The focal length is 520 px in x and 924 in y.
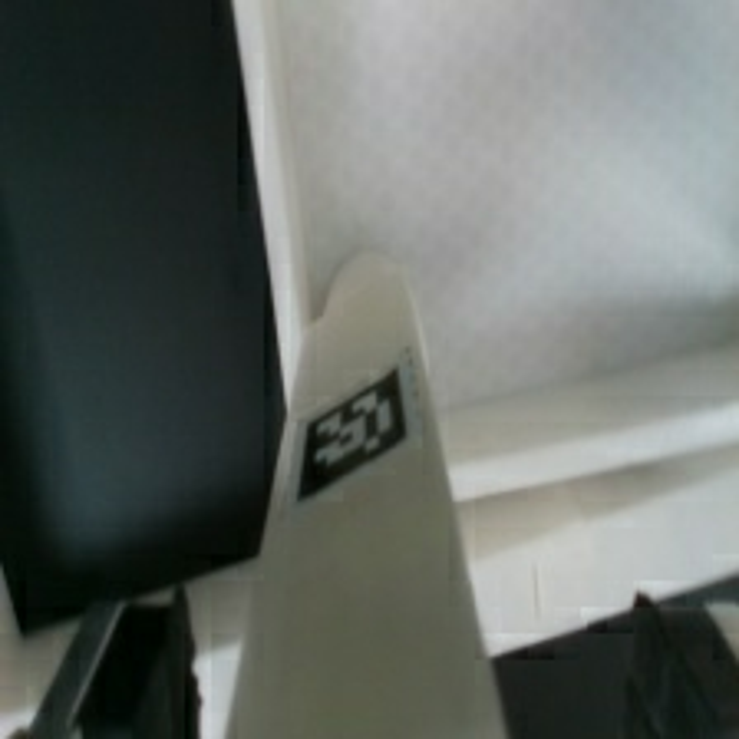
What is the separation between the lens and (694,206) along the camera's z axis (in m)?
0.174

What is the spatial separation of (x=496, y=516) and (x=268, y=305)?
0.287 feet

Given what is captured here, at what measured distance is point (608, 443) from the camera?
16.1 cm

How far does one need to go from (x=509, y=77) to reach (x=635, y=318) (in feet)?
0.214

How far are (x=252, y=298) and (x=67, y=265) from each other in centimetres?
6.1

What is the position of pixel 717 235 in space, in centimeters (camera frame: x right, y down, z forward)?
(11.6, -2.4, 17.6)

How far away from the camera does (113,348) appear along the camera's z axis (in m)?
0.181

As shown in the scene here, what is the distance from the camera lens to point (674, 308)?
0.181 metres

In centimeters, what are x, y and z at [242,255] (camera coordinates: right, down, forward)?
(-4.5, -2.1, 17.6)

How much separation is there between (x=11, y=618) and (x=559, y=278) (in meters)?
0.214

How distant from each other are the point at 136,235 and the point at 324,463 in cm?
10.9

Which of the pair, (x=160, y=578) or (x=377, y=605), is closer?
(x=377, y=605)

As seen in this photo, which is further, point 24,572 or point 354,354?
point 24,572

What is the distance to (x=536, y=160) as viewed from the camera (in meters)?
0.171

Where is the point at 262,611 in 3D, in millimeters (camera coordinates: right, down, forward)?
(-17, 21, 77)

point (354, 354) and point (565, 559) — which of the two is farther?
point (565, 559)

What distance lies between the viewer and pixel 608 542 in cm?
16.7

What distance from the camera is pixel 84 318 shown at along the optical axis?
0.179 metres

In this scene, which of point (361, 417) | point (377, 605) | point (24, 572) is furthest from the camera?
point (24, 572)

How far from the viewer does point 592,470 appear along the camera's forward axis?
6.38 inches

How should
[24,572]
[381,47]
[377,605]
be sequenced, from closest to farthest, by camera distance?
1. [377,605]
2. [381,47]
3. [24,572]

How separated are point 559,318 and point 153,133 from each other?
13.9 centimetres

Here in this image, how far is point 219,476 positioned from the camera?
0.190 metres
